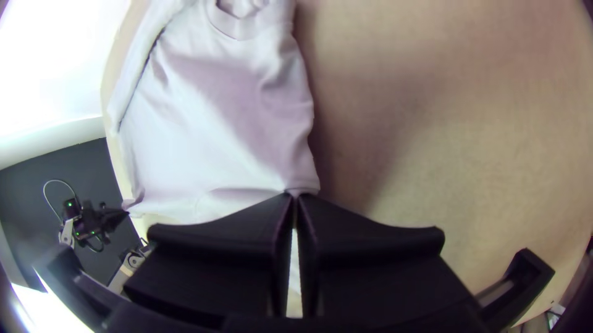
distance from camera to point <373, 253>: 37 mm.
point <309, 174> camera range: 130 mm.
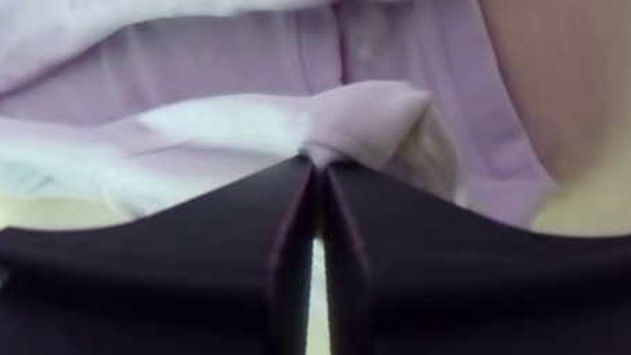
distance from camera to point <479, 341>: 42 mm.
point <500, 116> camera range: 164 mm.
